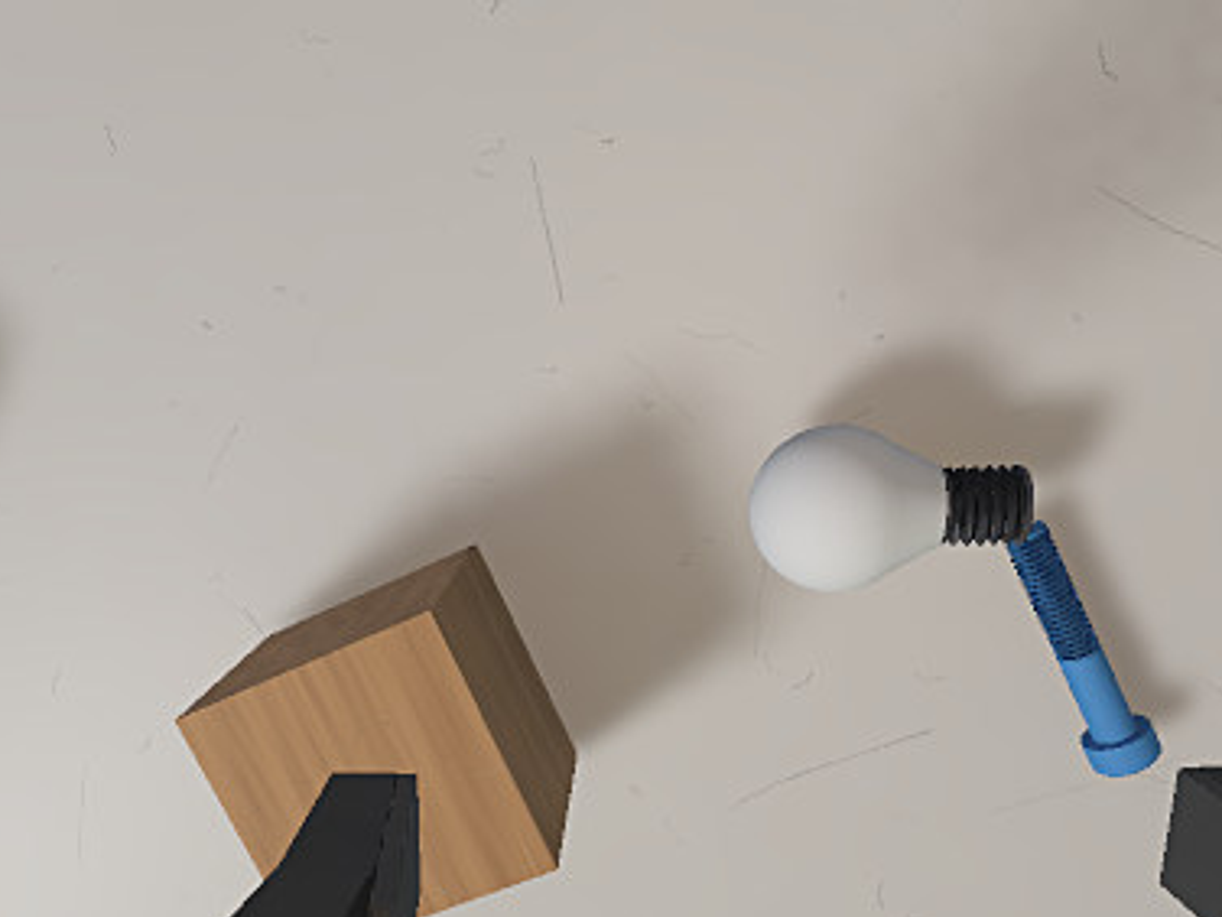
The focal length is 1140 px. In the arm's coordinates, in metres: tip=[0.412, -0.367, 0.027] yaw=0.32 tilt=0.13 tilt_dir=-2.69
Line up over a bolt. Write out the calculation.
Bolt: pixel (1083, 661)
Where the gripper would land: (740, 615)
Offset right in the picture ≈ 0.061 m
Offset up in the picture ≈ -0.003 m
Picture right, in the arm's axes = (cos(yaw), sin(yaw)) = (cos(0.32), sin(0.32)) = (0.949, 0.315)
Picture up, in the arm's axes = (-sin(yaw), cos(yaw)) = (-0.315, 0.949)
Move = offset right × picture right + offset up × picture up = 0.061 × (0.949, 0.315) + (-0.003) × (-0.315, 0.949) = (0.059, 0.016) m
New position = tip + move = (0.412, -0.367) + (0.059, 0.016) = (0.471, -0.351) m
Length of the move = √(0.059² + 0.016²) = 0.061 m
Lined up to begin with (within 0.02 m)? 0.061 ≥ 0.02, so no
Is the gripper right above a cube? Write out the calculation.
Cube: pixel (401, 710)
Where the gripper would land: (740, 615)
Offset right in the picture ≈ -0.057 m
Offset up in the picture ≈ -0.003 m
Picture right, in the arm's axes = (cos(yaw), sin(yaw)) = (cos(0.32), sin(0.32)) = (0.949, 0.315)
Picture up, in the arm's axes = (-sin(yaw), cos(yaw)) = (-0.315, 0.949)
Move = offset right × picture right + offset up × picture up = -0.057 × (0.949, 0.315) + (-0.003) × (-0.315, 0.949) = (-0.053, -0.021) m
New position = tip + move = (0.412, -0.367) + (-0.053, -0.021) = (0.359, -0.388) m
Length of the move = √((-0.053)² + (-0.021)²) = 0.057 m
Lined up (within 0.02 m)? 0.057 ≥ 0.02, so no
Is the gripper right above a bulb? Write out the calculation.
Bulb: pixel (875, 505)
Where the gripper would land: (740, 615)
Offset right in the picture ≈ 0.019 m
Offset up in the picture ≈ 0.028 m
Picture right, in the arm's axes = (cos(yaw), sin(yaw)) = (cos(0.32), sin(0.32)) = (0.949, 0.315)
Picture up, in the arm's axes = (-sin(yaw), cos(yaw)) = (-0.315, 0.949)
Move = offset right × picture right + offset up × picture up = 0.019 × (0.949, 0.315) + 0.028 × (-0.315, 0.949) = (0.009, 0.033) m
New position = tip + move = (0.412, -0.367) + (0.009, 0.033) = (0.421, -0.334) m
Length of the move = √(0.009² + 0.033²) = 0.034 m
Lined up (within 0.02 m)? 0.034 ≥ 0.02, so no
